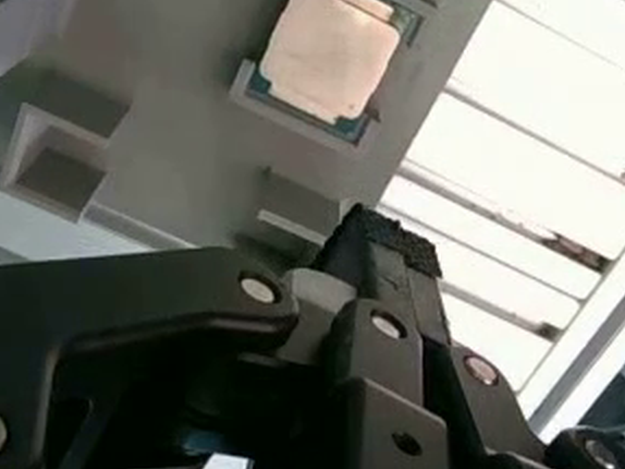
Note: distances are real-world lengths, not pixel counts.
direct distance point (103,3)–point (515,138): 171 millimetres.
point (103,3) vs point (140,465) closest: Point (140,465).
point (103,92) depth: 350 millimetres.
